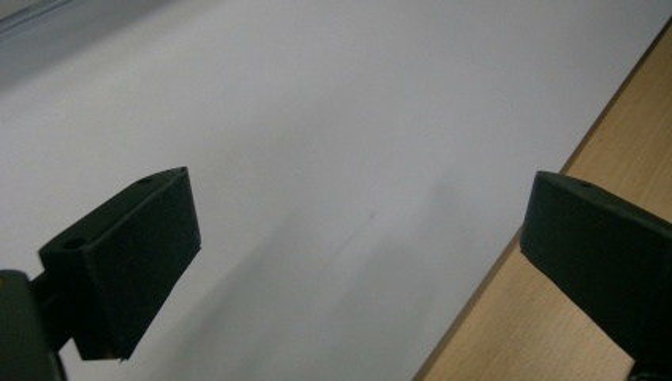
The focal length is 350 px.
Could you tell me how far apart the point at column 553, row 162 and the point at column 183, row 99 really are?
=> 0.168 m.
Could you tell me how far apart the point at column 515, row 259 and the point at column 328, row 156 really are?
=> 0.088 m.
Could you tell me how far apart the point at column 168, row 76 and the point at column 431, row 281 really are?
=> 0.149 m.
